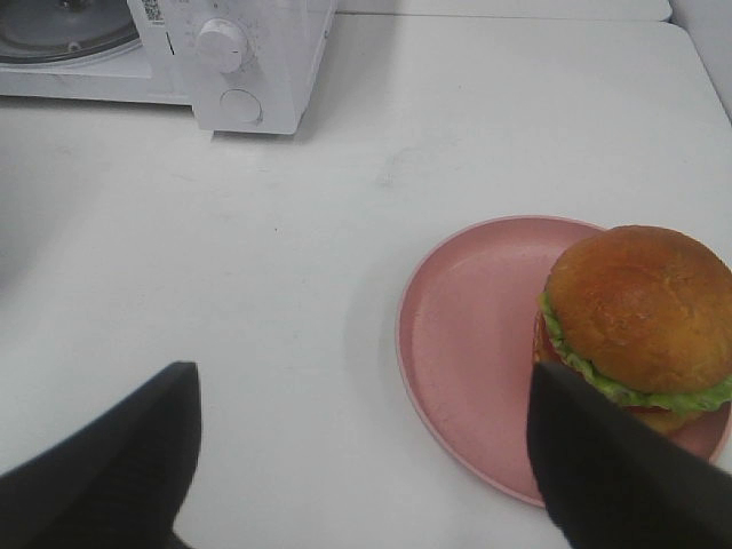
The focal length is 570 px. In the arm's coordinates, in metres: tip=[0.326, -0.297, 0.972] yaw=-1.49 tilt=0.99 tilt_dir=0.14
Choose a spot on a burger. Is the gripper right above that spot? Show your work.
Burger: pixel (639, 315)
Spot straight below the gripper: below the image
Offset right in the image ≈ 0.126 m
Offset up in the image ≈ 0.093 m
Image right, in the arm's axes = (cos(yaw), sin(yaw)) = (cos(-1.49), sin(-1.49)) = (0.081, -0.997)
Image up, in the arm's axes = (-sin(yaw), cos(yaw)) = (0.997, 0.081)
Move = offset right · image right + offset up · image up = 0.126 · (0.081, -0.997) + 0.093 · (0.997, 0.081) = (0.103, -0.118) m
Target = tip + move = (0.326, -0.297) + (0.103, -0.118) = (0.429, -0.415) m
Length of the move = √(0.103² + (-0.118)²) = 0.157 m
Lined up (within 0.02 m)? 0.157 ≥ 0.02, so no
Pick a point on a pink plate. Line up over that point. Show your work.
Pink plate: pixel (469, 332)
Spot straight below the gripper: below the image
Offset right in the image ≈ 0.055 m
Offset up in the image ≈ 0.135 m
Image right, in the arm's axes = (cos(yaw), sin(yaw)) = (cos(-1.49), sin(-1.49)) = (0.081, -0.997)
Image up, in the arm's axes = (-sin(yaw), cos(yaw)) = (0.997, 0.081)
Move = offset right · image right + offset up · image up = 0.055 · (0.081, -0.997) + 0.135 · (0.997, 0.081) = (0.139, -0.044) m
Target = tip + move = (0.326, -0.297) + (0.139, -0.044) = (0.465, -0.341) m
Length of the move = √(0.139² + (-0.044)²) = 0.146 m
Lined up already (within 0.02 m)? 0.146 ≥ 0.02, so no
